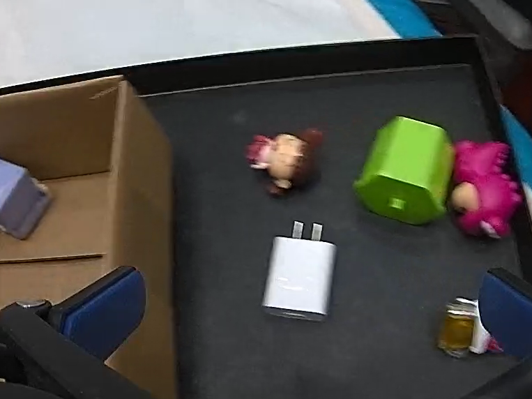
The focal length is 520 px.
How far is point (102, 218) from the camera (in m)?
0.35
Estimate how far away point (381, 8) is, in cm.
45.2
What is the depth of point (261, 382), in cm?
29.6
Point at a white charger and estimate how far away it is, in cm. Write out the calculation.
Pixel: (298, 277)
Edge pixels: (269, 264), (333, 274)
Span in pixels = sqrt((333 - 269)^2 + (274 - 264)^2) = 65 px
Real span ≈ 4.0 cm
Distance from the camera = focal length * real span / span in pixels = 520 * 4.0 / 65 = 32.0 cm
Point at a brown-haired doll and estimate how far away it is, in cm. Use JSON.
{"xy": [285, 159], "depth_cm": 34.4}
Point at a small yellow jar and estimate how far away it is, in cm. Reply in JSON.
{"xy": [457, 326], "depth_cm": 28.5}
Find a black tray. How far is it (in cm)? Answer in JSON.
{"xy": [226, 102], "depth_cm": 40.8}
